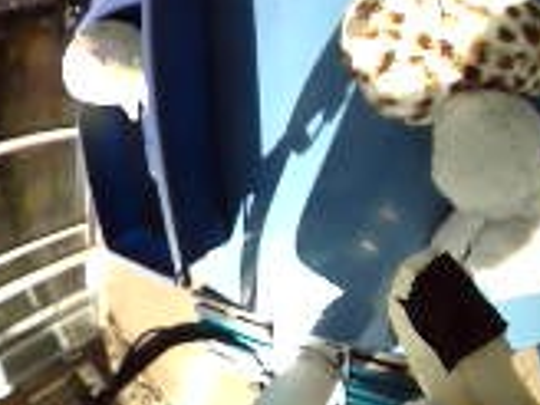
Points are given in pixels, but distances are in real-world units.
Measured point to point, the spot at [225, 284] and the spot at [291, 44] are 33.1 cm apart.
Measured point to point, the spot at [350, 307] and the spot at [245, 242] are 15.9 cm apart.
Measured point to point, the spot at [307, 291] and the spot at [291, 340] are 14.4 cm apart.
The camera is separated from the spot at [245, 242] by 33.0 cm.
